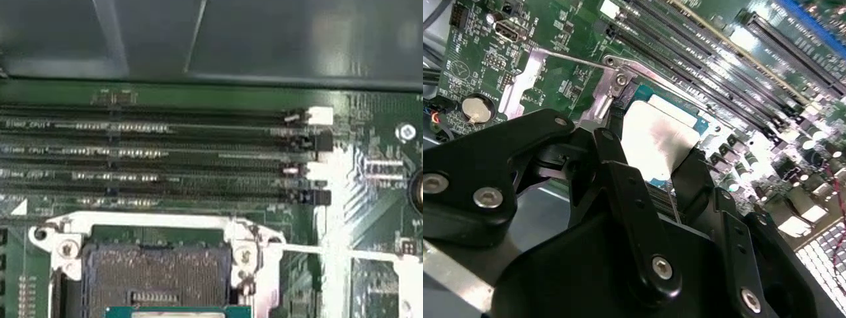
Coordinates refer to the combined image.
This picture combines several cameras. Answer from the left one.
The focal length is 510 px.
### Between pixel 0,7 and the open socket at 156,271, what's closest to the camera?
Pixel 0,7

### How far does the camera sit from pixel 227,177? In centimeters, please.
20.4 cm

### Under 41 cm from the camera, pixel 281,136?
Yes

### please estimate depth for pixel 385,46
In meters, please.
0.158 m

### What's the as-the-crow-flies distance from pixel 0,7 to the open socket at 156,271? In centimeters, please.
11.6 cm

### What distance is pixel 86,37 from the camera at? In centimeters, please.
14.9 cm

